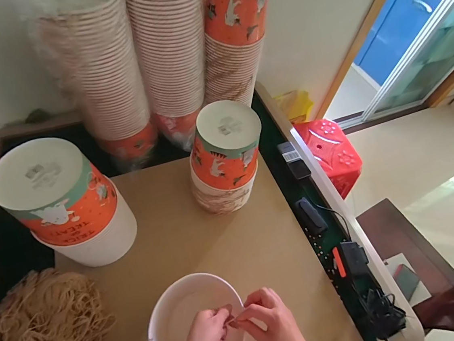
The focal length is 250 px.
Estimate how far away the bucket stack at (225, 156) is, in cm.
59.9
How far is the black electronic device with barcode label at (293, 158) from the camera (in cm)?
75.3
